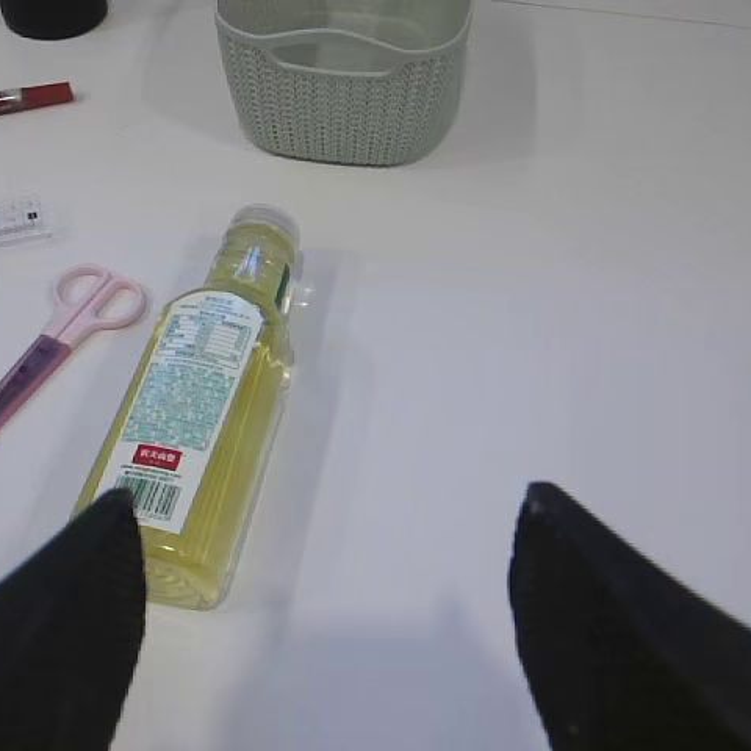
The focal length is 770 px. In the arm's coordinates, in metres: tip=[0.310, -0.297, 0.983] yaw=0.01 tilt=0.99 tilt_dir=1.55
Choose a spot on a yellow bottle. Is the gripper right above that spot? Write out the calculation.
Yellow bottle: pixel (205, 407)
Where the gripper would land: (289, 704)
Gap right in the image ~ -0.037 m
Gap up in the image ~ 0.104 m
Image right, in the arm's axes = (cos(yaw), sin(yaw)) = (cos(0.01), sin(0.01)) = (1.000, 0.010)
Image up, in the arm's axes = (-sin(yaw), cos(yaw)) = (-0.010, 1.000)
Move = gap right * image right + gap up * image up = -0.037 * (1.000, 0.010) + 0.104 * (-0.010, 1.000) = (-0.038, 0.104) m
New position = tip + move = (0.310, -0.297) + (-0.038, 0.104) = (0.272, -0.193) m
Length of the move = sqrt((-0.038)**2 + 0.104**2) = 0.111 m
Lined up (within 0.02 m)? 0.111 >= 0.02, so no
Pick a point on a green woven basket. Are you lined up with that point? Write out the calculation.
Green woven basket: pixel (344, 80)
Where the gripper would land: (289, 704)
Gap right in the image ~ 0.027 m
Gap up in the image ~ 0.318 m
Image right, in the arm's axes = (cos(yaw), sin(yaw)) = (cos(0.01), sin(0.01)) = (1.000, 0.010)
Image up, in the arm's axes = (-sin(yaw), cos(yaw)) = (-0.010, 1.000)
Move = gap right * image right + gap up * image up = 0.027 * (1.000, 0.010) + 0.318 * (-0.010, 1.000) = (0.024, 0.318) m
New position = tip + move = (0.310, -0.297) + (0.024, 0.318) = (0.334, 0.021) m
Length of the move = sqrt(0.024**2 + 0.318**2) = 0.319 m
Lined up (within 0.02 m)? 0.319 >= 0.02, so no
